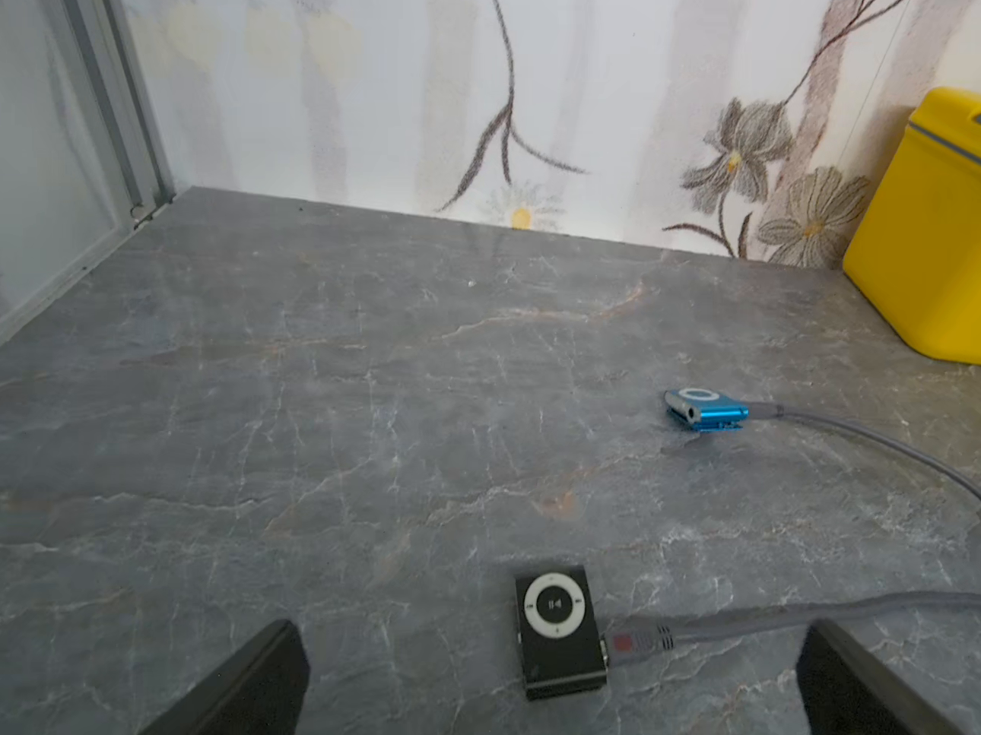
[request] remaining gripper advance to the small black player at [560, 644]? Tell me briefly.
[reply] 57 mm along the approach axis.
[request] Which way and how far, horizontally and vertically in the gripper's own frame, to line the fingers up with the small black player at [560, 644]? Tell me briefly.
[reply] It's 5 mm right and 79 mm down.
